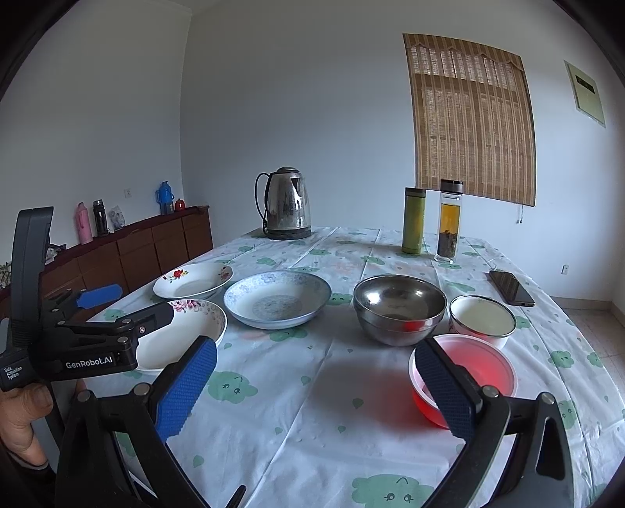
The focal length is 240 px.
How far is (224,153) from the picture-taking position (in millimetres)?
2174

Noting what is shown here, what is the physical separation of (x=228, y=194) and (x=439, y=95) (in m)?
2.262

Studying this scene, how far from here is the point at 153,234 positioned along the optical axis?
5.981 feet

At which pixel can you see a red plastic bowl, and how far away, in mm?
(487, 366), 193 mm

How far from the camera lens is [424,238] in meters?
0.795

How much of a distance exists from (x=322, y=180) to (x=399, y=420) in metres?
1.997

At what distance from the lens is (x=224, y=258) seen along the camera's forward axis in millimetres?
647

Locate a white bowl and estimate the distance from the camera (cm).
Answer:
(483,319), 29.4 cm

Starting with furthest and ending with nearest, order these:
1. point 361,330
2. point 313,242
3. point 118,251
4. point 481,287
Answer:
point 118,251, point 313,242, point 481,287, point 361,330

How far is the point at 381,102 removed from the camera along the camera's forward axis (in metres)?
1.551

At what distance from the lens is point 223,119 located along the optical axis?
202.7 centimetres

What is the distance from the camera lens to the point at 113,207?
1674mm

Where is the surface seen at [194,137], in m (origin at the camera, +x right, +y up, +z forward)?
(-1.400, 1.527, 2.220)

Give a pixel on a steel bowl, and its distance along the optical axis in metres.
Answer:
[399,309], 0.327 metres

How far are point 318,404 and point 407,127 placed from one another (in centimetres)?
199.7

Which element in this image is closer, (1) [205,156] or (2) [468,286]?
(2) [468,286]

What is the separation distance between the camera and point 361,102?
1.603m

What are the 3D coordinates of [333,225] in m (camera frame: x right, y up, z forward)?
(0.156, 0.381, 2.082)

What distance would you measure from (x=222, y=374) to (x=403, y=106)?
207.9 cm

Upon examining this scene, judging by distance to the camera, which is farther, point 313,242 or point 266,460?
point 313,242
